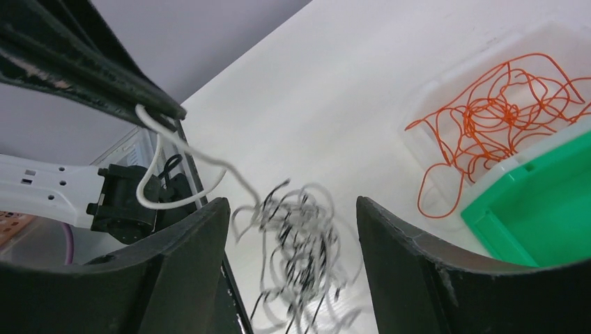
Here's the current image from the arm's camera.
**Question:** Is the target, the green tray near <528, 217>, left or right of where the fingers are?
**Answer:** Right.

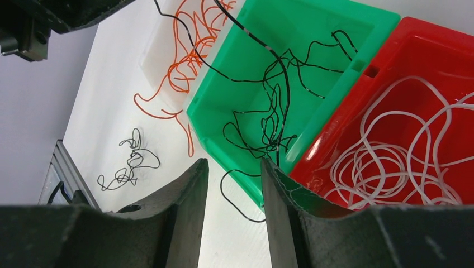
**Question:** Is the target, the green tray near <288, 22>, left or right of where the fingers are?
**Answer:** Right.

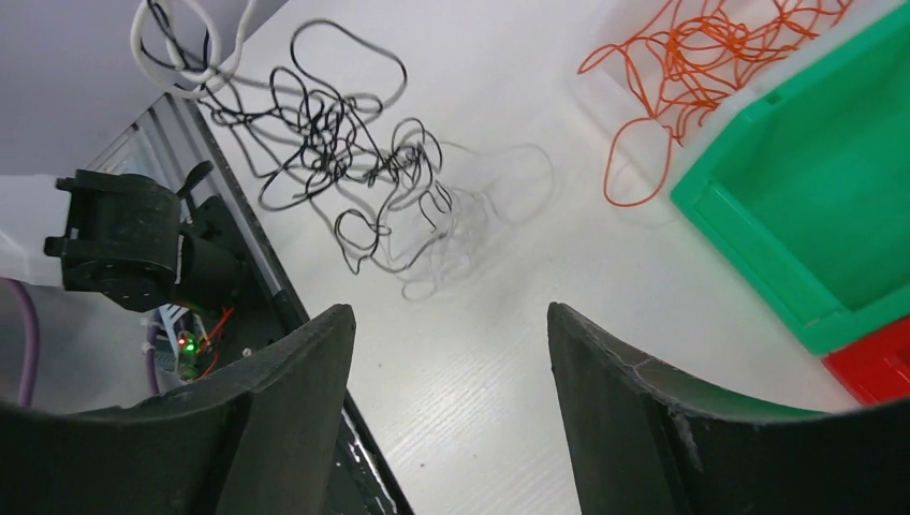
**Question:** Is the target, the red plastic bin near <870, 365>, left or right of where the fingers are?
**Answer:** Right.

